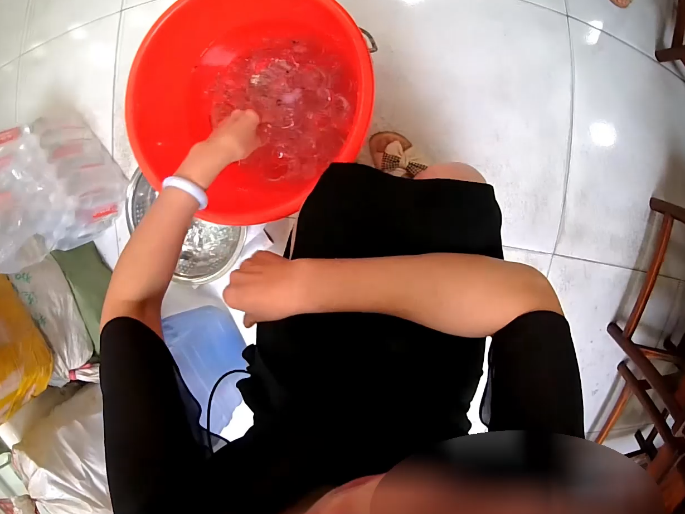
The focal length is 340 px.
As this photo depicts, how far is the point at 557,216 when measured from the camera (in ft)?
2.267

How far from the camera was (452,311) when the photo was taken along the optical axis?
10.73 inches

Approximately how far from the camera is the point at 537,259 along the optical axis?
0.733 meters

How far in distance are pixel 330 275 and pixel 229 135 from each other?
22.8 cm

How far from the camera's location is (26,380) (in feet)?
1.584

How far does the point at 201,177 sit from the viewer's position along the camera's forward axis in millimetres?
360

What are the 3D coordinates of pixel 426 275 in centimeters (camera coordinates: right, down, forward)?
(7.0, 1.5, 27.9)

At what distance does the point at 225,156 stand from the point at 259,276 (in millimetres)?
165

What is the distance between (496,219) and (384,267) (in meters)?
0.147

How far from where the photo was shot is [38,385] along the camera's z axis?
21.71 inches

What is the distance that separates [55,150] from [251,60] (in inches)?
21.49

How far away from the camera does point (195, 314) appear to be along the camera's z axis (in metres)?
0.827

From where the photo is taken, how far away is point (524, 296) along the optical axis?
0.862 feet

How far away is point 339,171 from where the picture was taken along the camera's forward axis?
344 mm

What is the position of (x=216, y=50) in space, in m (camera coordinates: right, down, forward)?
(-0.211, -0.372, 0.500)

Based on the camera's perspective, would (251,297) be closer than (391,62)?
Yes

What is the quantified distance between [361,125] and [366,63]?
7.9 cm

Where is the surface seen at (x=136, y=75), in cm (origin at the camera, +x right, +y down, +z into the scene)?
(-29.3, -27.4, 38.6)

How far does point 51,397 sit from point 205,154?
91.5 cm
